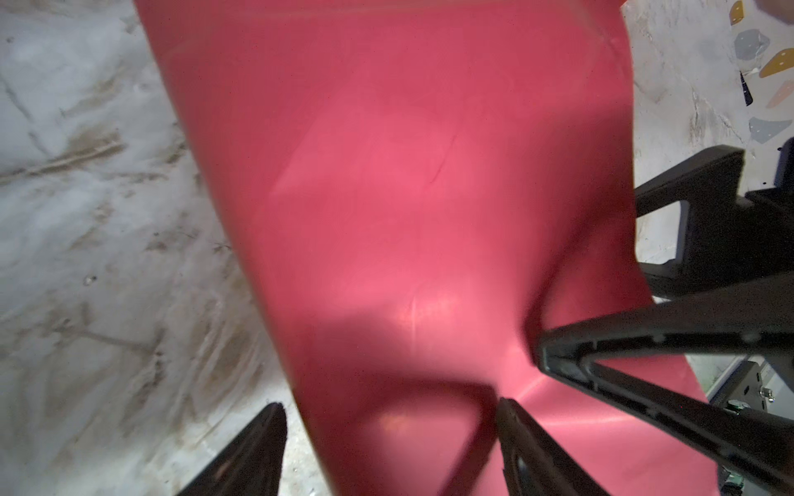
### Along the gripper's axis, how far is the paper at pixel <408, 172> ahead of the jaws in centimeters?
Approximately 2.5 centimetres.

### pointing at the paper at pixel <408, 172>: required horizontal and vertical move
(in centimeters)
Right: 0.6 centimetres and up: 7.2 centimetres.

